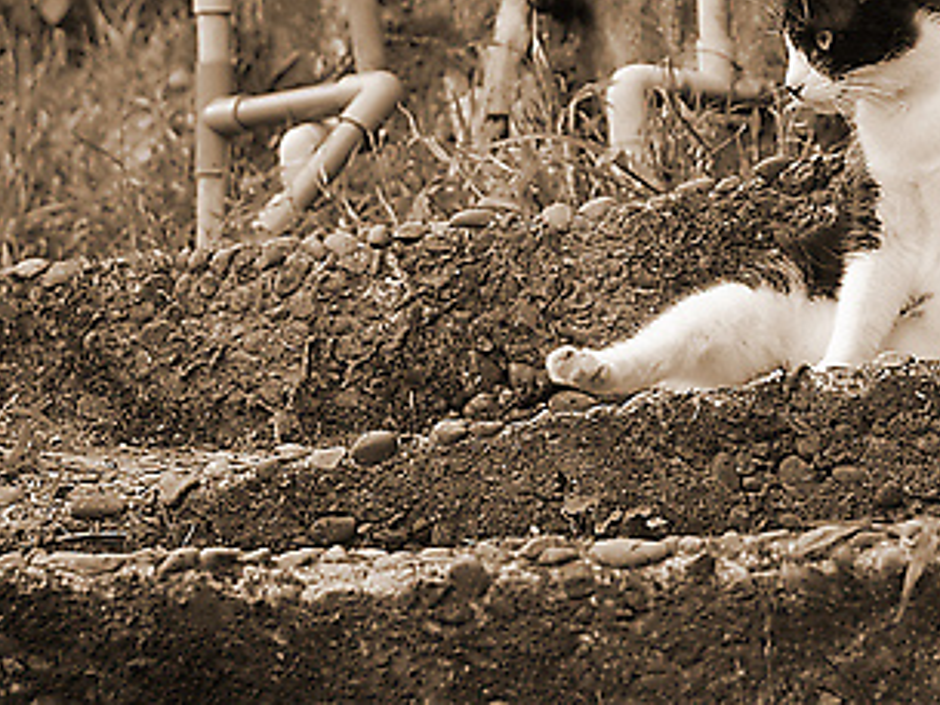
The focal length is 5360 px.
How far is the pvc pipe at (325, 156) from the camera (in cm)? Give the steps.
Endpoints: (390, 71), (256, 226)
Actual size ≈ 16.9 cm
Size in pixels = √((390 − 256)² + (226 − 71)²) = 205 px
Distance = focal length × actual size ÷ size in pixels = 5360 × 16.9 ÷ 205 = 441.9 cm
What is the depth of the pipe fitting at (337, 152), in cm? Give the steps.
Endpoints: (390, 71), (256, 226)
Actual size ≈ 16.9 cm
Size in pixels = √((390 − 256)² + (226 − 71)²) = 205 px
Distance = focal length × actual size ÷ size in pixels = 5360 × 16.9 ÷ 205 = 441.9 cm
